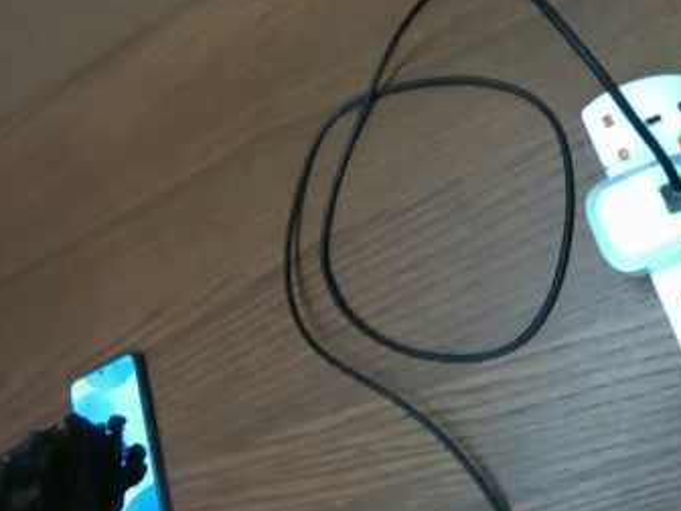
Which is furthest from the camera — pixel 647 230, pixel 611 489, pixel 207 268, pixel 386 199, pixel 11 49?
pixel 11 49

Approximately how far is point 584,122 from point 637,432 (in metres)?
0.184

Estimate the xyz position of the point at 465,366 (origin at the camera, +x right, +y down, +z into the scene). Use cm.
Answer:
(7.8, 6.8, 40.4)

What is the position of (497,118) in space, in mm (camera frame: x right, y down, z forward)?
(103, -90, 418)

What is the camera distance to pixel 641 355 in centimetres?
34.8

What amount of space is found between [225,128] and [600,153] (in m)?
0.308

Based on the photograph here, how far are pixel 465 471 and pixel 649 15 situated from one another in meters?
0.300

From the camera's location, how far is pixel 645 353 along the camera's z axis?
1.141 ft

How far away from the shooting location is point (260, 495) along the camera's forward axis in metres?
0.469

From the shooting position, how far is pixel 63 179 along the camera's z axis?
2.101 ft

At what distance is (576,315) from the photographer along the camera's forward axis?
0.371 m

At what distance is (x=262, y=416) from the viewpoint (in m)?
0.479

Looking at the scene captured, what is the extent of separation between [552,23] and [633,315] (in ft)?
0.633

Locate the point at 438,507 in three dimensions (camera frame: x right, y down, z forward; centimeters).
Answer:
(6.0, 15.1, 40.0)

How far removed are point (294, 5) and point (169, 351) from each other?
289mm

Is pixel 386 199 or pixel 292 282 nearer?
pixel 386 199

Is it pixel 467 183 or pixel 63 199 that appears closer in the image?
pixel 467 183

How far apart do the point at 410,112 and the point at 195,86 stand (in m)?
0.211

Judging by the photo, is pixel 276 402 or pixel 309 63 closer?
pixel 276 402

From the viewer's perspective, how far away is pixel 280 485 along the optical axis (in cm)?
46.2

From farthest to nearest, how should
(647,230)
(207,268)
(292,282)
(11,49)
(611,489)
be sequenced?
(11,49), (207,268), (292,282), (611,489), (647,230)

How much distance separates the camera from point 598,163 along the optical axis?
14.85 inches

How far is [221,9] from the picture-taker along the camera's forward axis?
22.51 inches
